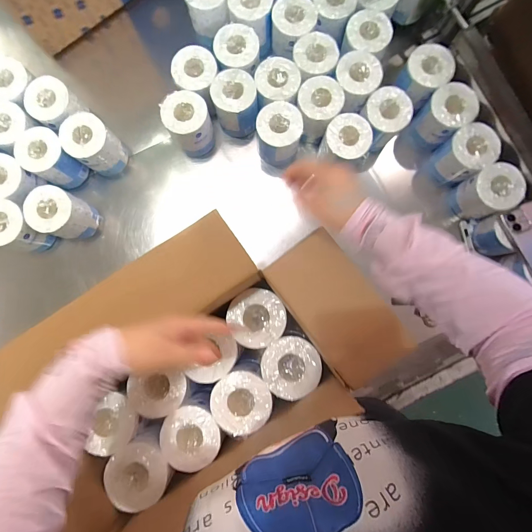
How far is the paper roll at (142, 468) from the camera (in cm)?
51.9
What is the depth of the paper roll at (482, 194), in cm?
70.7
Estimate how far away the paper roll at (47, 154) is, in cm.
71.0
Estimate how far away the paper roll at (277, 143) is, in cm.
70.8
